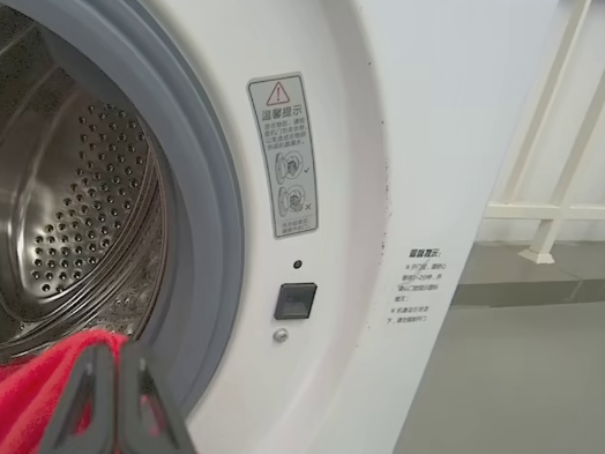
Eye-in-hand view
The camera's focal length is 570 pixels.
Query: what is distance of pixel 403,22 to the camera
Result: About 27.7 cm.
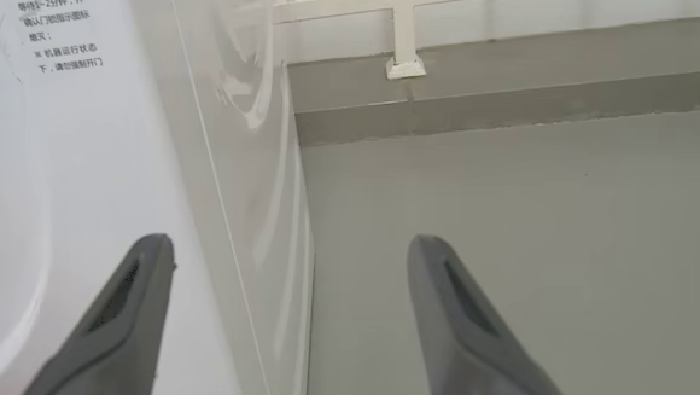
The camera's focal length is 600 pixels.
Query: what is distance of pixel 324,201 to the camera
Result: About 100.6 cm.
